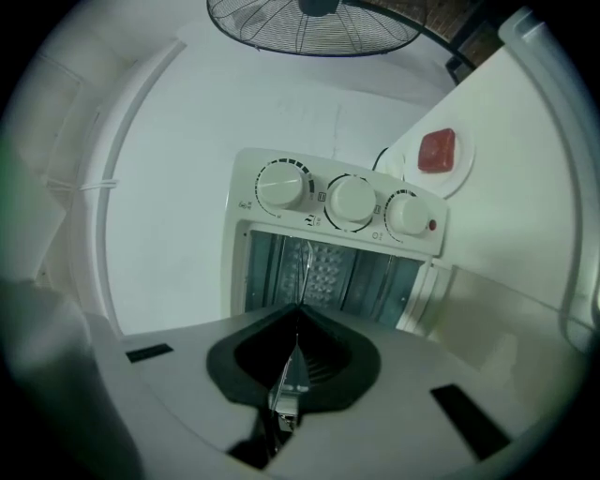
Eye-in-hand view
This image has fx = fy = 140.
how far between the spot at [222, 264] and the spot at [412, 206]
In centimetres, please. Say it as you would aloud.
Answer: nineteen centimetres
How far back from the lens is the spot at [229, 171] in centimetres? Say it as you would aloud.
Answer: thirty-nine centimetres
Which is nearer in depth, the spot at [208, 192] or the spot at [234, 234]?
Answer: the spot at [234, 234]
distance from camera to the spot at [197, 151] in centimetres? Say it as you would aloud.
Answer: thirty-eight centimetres
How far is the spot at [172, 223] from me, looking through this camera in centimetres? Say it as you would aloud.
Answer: forty centimetres
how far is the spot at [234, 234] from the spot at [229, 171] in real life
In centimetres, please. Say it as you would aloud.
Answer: thirty-seven centimetres
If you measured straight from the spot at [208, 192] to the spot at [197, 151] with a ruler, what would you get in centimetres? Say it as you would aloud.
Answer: seventeen centimetres
